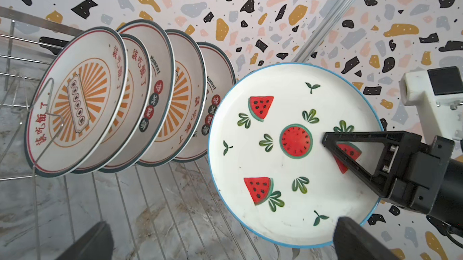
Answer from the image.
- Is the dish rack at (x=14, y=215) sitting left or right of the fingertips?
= left
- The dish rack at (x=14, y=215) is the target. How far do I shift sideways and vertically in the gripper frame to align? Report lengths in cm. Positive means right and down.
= -22.4, 12.2
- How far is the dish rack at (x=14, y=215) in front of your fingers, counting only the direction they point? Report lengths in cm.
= 11.1
